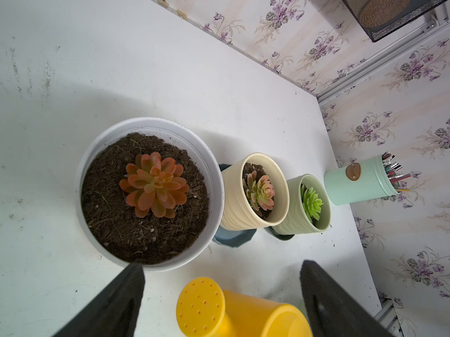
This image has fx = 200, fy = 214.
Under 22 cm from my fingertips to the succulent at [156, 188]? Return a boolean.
true
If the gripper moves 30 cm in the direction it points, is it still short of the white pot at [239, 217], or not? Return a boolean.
false
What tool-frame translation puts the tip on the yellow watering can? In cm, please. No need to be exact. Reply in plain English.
1 cm to the left, 10 cm down and 4 cm forward in the gripper frame.
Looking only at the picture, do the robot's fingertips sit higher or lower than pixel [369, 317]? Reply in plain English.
The robot's fingertips are higher in the picture.
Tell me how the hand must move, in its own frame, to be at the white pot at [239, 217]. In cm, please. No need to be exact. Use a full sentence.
Move the gripper 2 cm to the right, 10 cm down and 15 cm forward.
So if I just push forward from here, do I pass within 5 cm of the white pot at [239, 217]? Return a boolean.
false
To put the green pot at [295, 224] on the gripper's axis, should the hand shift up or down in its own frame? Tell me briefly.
Move down.
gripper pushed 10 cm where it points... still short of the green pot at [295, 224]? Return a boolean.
true
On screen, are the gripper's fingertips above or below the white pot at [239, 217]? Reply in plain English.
The gripper's fingertips appear below the white pot at [239, 217] in the shot.
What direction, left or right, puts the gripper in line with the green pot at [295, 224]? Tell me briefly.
From what I can see, right.
